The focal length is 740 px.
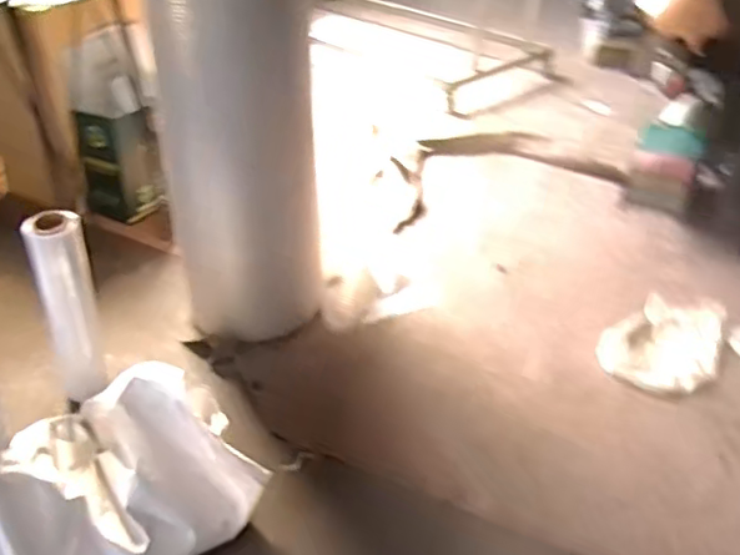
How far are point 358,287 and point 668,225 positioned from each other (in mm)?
1071

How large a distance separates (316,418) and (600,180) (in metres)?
1.37

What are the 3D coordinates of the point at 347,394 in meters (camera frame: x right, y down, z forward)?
(-0.065, 0.298, 1.964)

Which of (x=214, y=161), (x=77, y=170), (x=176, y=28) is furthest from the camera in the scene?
(x=77, y=170)

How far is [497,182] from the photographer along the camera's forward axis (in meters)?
2.70

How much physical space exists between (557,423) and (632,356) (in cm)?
31.7

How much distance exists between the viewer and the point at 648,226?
2498mm

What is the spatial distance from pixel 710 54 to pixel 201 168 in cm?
166.1

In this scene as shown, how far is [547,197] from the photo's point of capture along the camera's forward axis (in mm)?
2619

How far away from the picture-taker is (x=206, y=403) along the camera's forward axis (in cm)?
170.2

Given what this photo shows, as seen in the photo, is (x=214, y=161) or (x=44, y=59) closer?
(x=214, y=161)

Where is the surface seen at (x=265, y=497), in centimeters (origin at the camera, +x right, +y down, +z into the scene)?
(-22.2, 44.8, 156.8)

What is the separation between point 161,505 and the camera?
57.60 inches

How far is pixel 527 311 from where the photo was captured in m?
2.26

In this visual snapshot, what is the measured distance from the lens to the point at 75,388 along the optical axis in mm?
1801

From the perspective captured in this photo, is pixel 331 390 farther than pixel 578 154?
No

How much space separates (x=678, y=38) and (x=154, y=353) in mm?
1747

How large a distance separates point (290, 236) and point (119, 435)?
2.383 feet

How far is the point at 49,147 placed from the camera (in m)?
2.28

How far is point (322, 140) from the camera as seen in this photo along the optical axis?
292.9 cm

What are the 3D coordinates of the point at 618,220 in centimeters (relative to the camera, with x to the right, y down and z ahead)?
(82.0, -20.2, 252.8)

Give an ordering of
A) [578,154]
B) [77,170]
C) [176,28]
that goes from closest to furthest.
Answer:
[176,28] < [77,170] < [578,154]

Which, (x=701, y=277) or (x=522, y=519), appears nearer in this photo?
(x=522, y=519)
